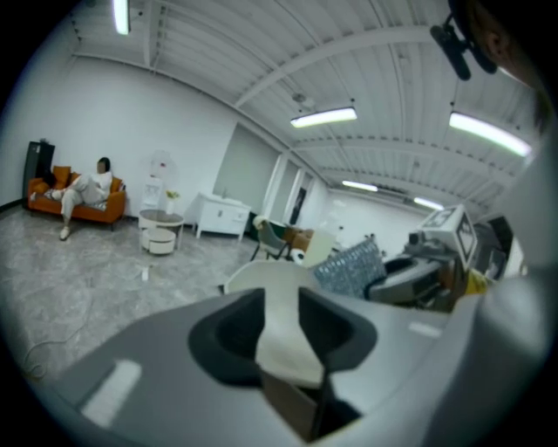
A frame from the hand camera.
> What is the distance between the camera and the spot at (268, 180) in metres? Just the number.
3.50
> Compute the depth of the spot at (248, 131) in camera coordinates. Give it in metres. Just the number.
2.63
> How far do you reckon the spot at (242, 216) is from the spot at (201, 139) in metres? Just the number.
1.70
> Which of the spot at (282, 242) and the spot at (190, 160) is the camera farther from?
spot at (190, 160)
